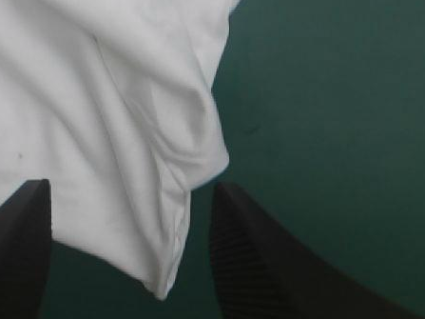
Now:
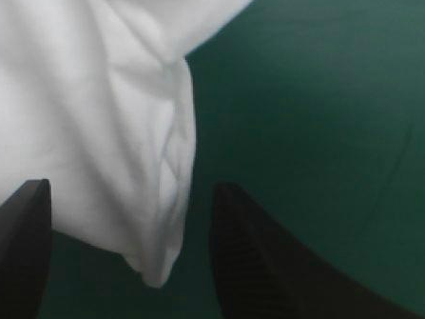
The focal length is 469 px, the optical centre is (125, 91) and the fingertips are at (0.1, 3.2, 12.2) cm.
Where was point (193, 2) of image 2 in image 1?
[199, 169]
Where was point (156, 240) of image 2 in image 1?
[167, 273]
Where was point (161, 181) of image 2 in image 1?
[174, 243]
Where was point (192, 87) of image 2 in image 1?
[188, 202]
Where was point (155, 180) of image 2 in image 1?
[172, 243]
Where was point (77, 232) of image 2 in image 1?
[121, 267]
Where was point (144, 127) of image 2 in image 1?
[171, 218]
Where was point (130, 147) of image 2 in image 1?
[164, 226]
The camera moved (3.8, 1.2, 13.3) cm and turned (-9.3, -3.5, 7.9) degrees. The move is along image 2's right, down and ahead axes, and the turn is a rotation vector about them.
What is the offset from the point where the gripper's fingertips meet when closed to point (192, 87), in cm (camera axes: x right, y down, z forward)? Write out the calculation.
Same point in image 1: (188, 202)
Lens distortion: small, but the parallax is too slight for a reliable depth
Depth by eye ~ 13.1 cm
Right of the camera = (x - centre x) * depth / focal length = (192 - 125) * 13.1 / 469 = 1.9 cm
Down from the camera = (y - centre y) * depth / focal length = (87 - 91) * 13.1 / 469 = -0.1 cm
From the fingertips = (right, down, depth) - fingertips = (1.9, -0.1, 13.1) - (0.1, 3.2, 12.2) = (1.8, -3.3, 0.9) cm
Would closing now pinch that exact spot? no
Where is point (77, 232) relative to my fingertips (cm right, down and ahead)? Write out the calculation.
Same point in image 1: (121, 267)
Lens distortion: small
With the camera's turn undone = (121, 267) rotated by (9.3, 3.5, -7.9) degrees = (167, 182)
Shift in x = 167 - 77 = 90 px
Pixels from centre = 167 - 125 = 42 px
Depth = (focal length * move right - pixels from centre * move ahead) / shift = (469 * 3.8 - 42 * 13.3) / 90 = (1782.2 - 558.6) / 90 = 1223.6 / 90 = 13.6 cm
Right of the camera = (x - centre x) * depth / focal length = (77 - 125) * 13.6 / 469 = -1.4 cm
Down from the camera = (y - centre y) * depth / focal length = (232 - 91) * 13.6 / 469 = 4.1 cm
From the fingertips = (right, down, depth) - fingertips = (-1.4, 4.1, 13.6) - (0.1, 3.2, 12.2) = (-1.5, 0.9, 1.4) cm
Would closing now pinch that exact spot? maybe
